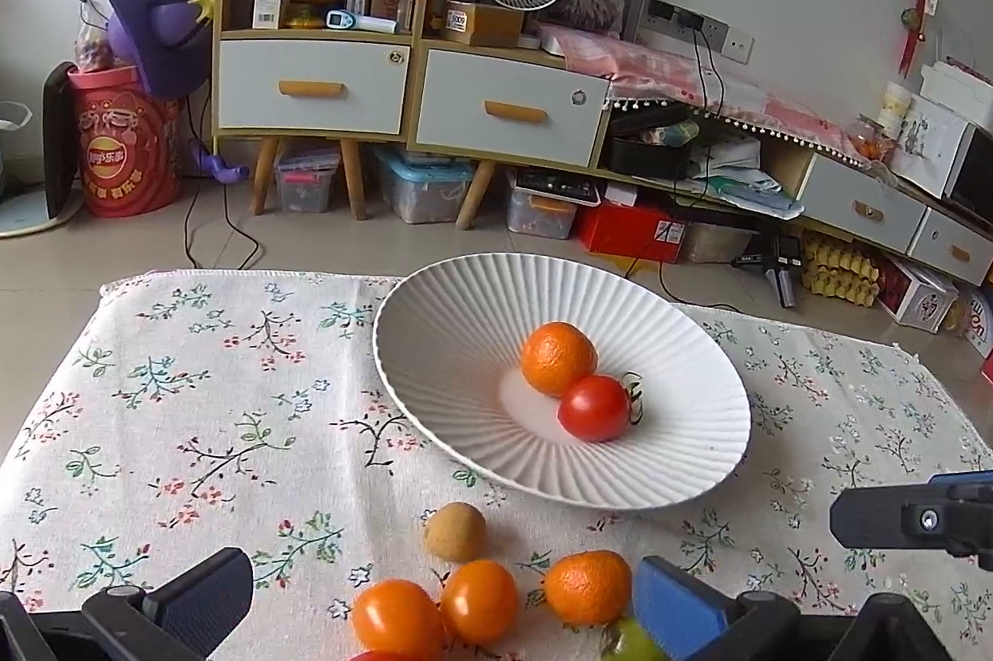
Which of the red bucket at (130,157) or the orange at (560,355) would leave more free room in a box after being packed?
The orange.
Would the orange at (560,355) fit inside a box that only just holds the red bucket at (130,157)?
Yes.
